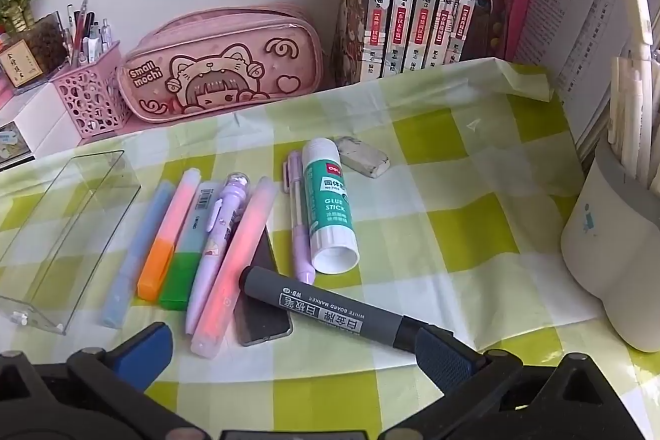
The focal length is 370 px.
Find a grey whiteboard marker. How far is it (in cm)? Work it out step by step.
Pixel: (331, 306)
Edges: (326, 324), (336, 294)
Apparent size = √((336 - 326)² + (324 - 294)²) = 32 px
Actual size ≈ 1.7 cm
Depth = focal length × actual size / apparent size = 370 × 1.7 / 32 = 19.7 cm
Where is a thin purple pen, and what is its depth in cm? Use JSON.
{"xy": [298, 219], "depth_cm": 26.0}
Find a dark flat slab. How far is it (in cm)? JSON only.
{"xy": [266, 319], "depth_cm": 21.8}
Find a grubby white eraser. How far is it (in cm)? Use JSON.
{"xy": [363, 156], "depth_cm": 29.4}
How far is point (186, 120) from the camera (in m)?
0.40
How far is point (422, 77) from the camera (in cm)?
27.6
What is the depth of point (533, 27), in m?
0.26
